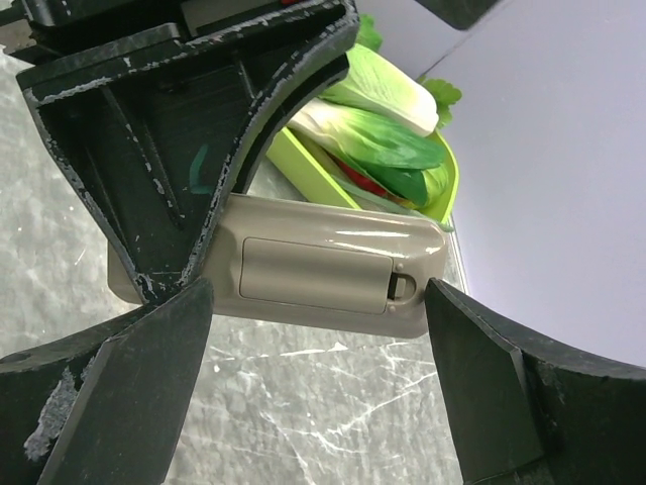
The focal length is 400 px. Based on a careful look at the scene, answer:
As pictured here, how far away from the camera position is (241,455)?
39.2cm

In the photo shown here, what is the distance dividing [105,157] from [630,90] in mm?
664

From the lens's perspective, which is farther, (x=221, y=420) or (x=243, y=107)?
(x=221, y=420)

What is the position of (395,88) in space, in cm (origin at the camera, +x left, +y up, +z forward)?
(-8.2, 19.1, 49.8)

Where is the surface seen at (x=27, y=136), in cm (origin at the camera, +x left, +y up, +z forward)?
(28.7, 9.8, 37.2)

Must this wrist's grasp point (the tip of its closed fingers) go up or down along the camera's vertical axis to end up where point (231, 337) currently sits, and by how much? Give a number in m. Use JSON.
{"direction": "down", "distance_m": 0.086}

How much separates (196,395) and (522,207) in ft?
1.853

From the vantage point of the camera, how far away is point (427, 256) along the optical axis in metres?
0.145

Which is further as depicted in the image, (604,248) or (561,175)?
(561,175)

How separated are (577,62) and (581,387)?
0.710 metres

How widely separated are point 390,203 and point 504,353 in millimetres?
427

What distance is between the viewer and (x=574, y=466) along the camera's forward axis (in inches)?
2.42

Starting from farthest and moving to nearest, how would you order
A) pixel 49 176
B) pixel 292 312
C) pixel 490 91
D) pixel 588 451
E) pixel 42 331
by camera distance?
pixel 490 91
pixel 49 176
pixel 42 331
pixel 292 312
pixel 588 451

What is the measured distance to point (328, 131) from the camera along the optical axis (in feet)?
1.545

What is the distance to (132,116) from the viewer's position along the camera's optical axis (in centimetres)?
12.5

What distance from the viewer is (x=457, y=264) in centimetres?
72.8

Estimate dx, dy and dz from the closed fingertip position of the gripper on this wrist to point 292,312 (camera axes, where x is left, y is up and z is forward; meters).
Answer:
(0.009, -0.009, 0.002)

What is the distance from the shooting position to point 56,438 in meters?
0.069

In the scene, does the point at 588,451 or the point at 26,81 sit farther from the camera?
the point at 26,81

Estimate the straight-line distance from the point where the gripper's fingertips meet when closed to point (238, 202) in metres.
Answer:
0.044

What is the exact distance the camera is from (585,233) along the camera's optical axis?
1.883 feet

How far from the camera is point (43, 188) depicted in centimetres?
36.6

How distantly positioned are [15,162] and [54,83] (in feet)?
1.065

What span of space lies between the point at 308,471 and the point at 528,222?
49.7cm

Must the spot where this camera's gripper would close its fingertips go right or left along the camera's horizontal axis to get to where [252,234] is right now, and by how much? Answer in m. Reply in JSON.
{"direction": "left", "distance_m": 0.023}

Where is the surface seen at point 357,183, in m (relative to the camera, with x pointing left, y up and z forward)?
(-0.035, 0.072, 0.505)

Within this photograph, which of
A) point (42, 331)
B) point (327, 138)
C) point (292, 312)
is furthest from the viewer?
point (327, 138)
